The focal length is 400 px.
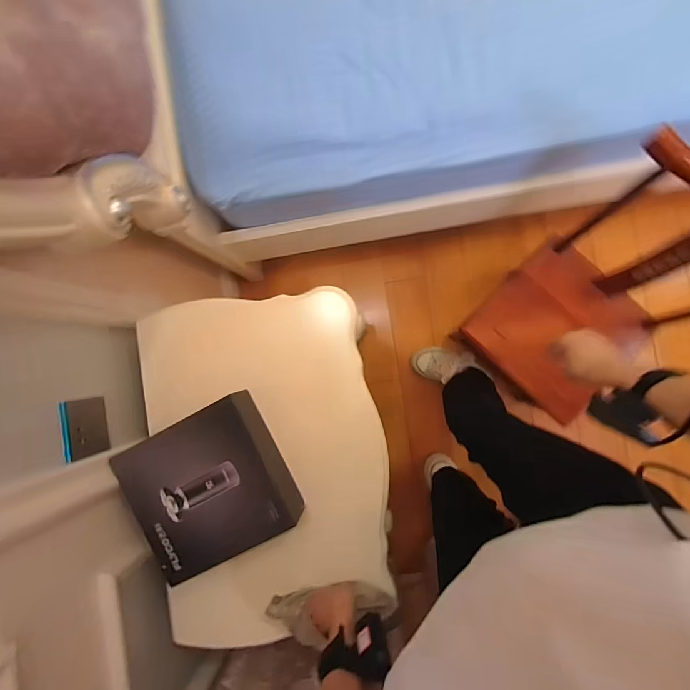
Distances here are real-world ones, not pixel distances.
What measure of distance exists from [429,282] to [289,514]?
0.910 m

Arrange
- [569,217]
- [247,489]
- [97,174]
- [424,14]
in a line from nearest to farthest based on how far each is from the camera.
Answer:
[97,174] → [247,489] → [424,14] → [569,217]

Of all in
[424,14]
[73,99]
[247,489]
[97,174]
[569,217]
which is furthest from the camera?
[569,217]

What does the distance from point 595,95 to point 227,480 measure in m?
1.353

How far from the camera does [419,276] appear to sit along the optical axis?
4.300 feet

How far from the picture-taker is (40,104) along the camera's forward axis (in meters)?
0.383

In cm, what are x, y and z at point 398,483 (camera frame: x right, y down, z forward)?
(16.8, 43.5, 127.1)

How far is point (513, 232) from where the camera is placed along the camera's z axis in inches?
49.32

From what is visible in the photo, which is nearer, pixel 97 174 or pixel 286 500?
pixel 97 174

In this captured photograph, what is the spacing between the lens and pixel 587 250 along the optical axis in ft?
4.087

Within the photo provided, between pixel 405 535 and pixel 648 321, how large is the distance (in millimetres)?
873

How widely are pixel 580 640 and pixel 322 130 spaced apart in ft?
2.740

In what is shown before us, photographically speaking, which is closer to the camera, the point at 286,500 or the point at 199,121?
the point at 286,500

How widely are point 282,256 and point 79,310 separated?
0.635 m

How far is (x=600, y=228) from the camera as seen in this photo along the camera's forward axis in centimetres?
125.8

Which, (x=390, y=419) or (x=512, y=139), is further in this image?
(x=390, y=419)

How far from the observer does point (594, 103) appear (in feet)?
3.704

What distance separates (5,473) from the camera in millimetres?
640

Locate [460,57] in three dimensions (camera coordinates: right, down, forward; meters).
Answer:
(0.208, -0.517, 0.727)

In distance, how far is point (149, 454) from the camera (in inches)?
23.97

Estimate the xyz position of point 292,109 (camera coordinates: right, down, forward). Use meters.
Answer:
(-0.103, -0.458, 0.787)

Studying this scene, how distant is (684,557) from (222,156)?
2.860 ft

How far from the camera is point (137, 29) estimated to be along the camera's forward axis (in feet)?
1.988
